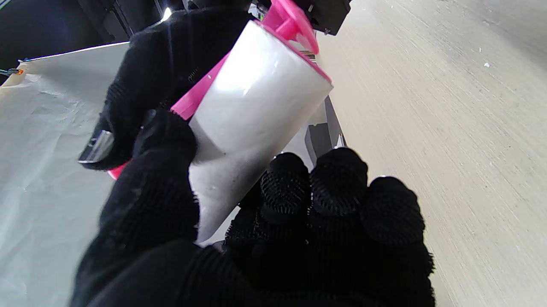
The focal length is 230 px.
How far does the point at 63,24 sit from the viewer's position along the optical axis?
2896mm

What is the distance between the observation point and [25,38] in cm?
238.8

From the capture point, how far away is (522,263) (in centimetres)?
19.6

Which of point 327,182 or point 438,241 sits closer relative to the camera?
point 327,182

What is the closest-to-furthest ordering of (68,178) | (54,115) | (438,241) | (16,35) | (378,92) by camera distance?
(438,241) < (378,92) < (68,178) < (54,115) < (16,35)

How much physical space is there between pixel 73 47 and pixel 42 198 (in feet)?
11.699

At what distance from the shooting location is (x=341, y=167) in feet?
0.287

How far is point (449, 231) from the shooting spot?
0.278m

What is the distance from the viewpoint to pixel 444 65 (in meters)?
0.259

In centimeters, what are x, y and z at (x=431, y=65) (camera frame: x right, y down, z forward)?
(19.9, -11.3, 28.0)

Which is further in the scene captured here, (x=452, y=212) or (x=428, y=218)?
(x=428, y=218)

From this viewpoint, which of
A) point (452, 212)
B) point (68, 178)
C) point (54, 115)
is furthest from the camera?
point (54, 115)

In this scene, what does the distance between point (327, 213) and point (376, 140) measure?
399 millimetres

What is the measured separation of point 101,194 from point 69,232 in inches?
4.17

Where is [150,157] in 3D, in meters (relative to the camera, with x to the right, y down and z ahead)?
(-0.036, 0.000, 0.072)

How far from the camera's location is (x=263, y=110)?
3.69 inches

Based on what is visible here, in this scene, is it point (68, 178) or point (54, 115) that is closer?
point (68, 178)

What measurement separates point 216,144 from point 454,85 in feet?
0.910

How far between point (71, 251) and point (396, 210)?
0.659 m

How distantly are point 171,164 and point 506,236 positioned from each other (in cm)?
29.0

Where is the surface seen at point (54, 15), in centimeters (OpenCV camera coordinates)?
(-258.2, -175.7, 277.3)

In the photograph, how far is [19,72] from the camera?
0.925 metres

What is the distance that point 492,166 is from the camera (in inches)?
8.45
